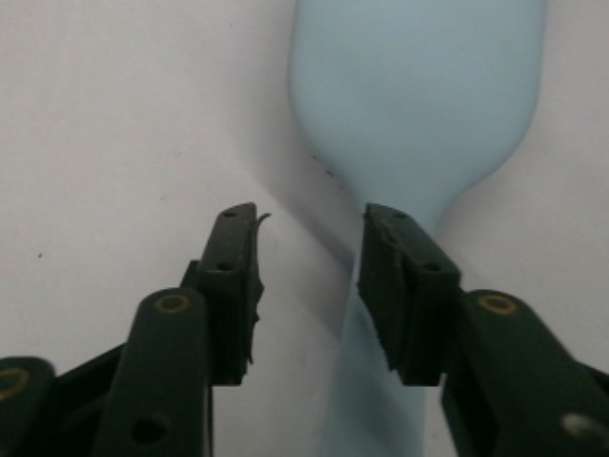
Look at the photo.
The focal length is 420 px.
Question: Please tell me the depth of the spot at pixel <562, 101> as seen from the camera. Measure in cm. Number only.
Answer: 15.3

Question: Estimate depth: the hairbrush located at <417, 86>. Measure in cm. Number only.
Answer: 9.8

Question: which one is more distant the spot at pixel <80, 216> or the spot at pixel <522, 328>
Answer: spot at pixel <80, 216>

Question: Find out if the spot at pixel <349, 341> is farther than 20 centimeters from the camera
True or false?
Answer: False.

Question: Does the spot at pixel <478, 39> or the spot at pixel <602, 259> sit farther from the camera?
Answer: spot at pixel <602, 259>

